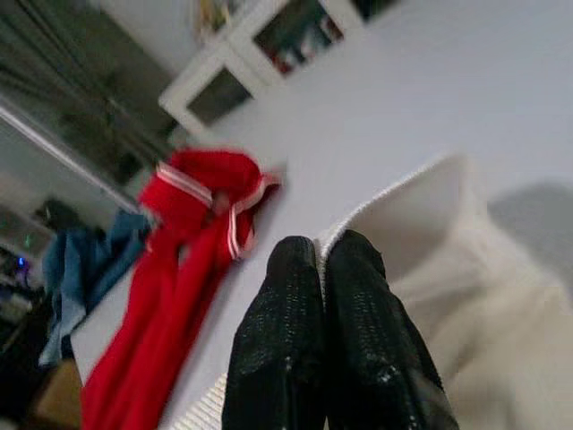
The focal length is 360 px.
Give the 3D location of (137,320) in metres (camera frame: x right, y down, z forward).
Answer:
(-0.145, 0.106, 0.348)

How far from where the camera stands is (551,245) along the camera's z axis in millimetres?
135

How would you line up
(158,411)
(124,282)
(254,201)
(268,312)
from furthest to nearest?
(124,282) > (254,201) > (158,411) > (268,312)

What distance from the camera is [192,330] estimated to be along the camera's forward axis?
0.318 m

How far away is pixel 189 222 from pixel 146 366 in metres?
0.132

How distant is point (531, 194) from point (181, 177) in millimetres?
274

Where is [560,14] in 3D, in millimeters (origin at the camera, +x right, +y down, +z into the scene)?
(191, -136, 248)

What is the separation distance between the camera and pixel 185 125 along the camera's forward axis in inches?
51.44

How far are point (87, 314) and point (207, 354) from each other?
50.2 centimetres

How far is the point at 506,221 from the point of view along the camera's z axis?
15.2cm

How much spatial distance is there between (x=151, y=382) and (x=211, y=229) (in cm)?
14.1

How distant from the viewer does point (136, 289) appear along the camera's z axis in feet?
1.227

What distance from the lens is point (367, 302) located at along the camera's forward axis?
0.063 metres

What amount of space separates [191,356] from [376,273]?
0.275 metres

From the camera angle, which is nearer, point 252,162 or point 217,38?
point 252,162

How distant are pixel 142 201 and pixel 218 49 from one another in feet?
3.043

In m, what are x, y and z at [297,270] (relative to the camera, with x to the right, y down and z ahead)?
(0.002, 0.012, 0.074)

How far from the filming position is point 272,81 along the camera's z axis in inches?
45.73

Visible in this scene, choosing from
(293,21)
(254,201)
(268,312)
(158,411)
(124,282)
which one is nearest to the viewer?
(268,312)

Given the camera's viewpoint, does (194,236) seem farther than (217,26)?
No

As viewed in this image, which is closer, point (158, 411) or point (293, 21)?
point (158, 411)

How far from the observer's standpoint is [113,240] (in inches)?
28.72

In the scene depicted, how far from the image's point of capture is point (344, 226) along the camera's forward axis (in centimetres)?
10.1
